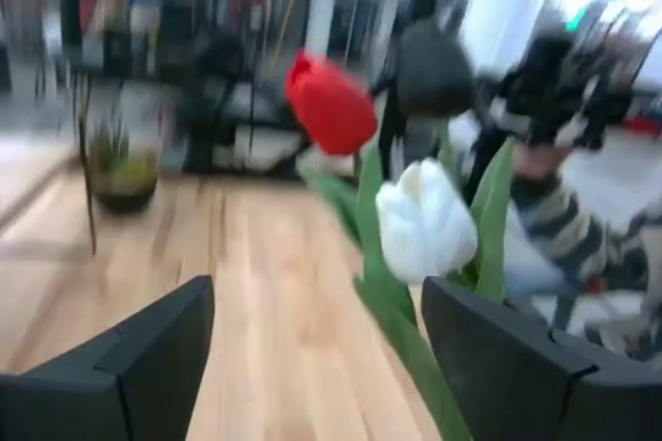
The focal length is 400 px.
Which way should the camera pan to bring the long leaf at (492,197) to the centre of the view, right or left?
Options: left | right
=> right
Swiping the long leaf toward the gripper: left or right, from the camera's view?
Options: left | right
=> left
